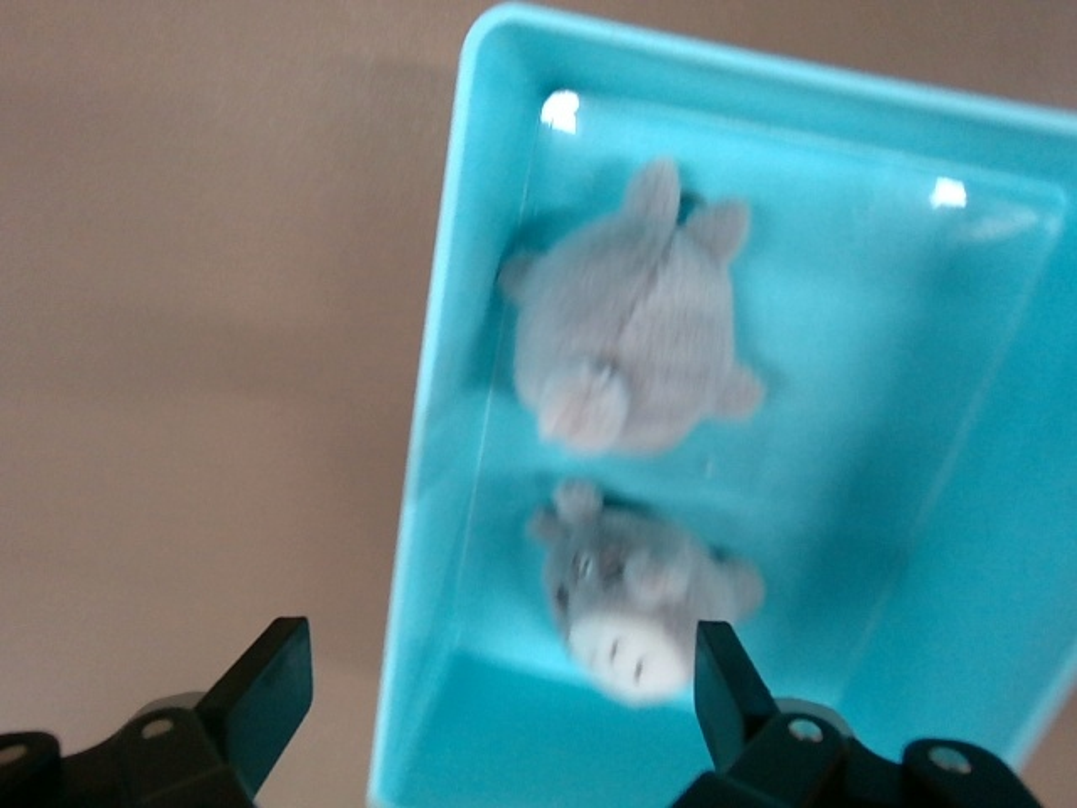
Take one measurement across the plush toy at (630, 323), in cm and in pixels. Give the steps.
Actual size: about 9.7 cm
Opposite edges: (621, 207), (640, 452)
Size in pixels = sqrt((640 - 621)^2 + (452 - 207)^2) = 246 px
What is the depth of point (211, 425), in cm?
34.2
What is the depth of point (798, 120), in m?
0.238
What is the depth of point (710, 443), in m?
0.317
